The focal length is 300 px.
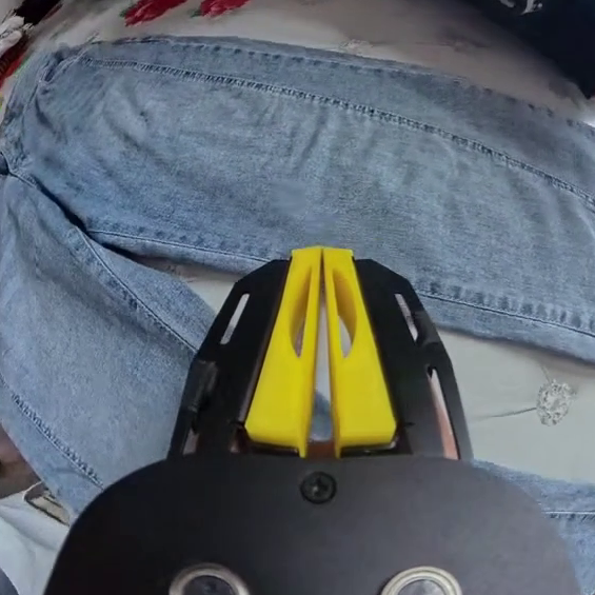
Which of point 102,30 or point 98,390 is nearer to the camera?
point 98,390

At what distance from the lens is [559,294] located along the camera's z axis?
15.2cm

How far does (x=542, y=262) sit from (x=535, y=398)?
8.9 cm

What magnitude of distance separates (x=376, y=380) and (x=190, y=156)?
8.03 inches

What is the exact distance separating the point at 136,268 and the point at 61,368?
0.325ft

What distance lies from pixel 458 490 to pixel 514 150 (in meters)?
0.23

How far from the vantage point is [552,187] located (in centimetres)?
16.1

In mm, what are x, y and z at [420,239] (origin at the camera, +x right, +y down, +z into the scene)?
(75, -34, 167)

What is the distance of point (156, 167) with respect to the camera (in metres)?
0.20

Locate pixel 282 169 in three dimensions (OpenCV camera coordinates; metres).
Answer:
(-0.010, -0.086, 0.186)

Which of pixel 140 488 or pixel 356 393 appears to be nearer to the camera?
pixel 140 488

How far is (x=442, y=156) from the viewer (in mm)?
173

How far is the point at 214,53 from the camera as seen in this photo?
0.22m

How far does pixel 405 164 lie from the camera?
17.6 centimetres

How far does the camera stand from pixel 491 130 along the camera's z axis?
17.2 cm

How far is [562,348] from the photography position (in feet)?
0.48

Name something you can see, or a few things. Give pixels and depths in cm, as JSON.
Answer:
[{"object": "jeans", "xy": [346, 154], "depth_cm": 18.3}]

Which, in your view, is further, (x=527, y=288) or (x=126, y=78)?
(x=126, y=78)
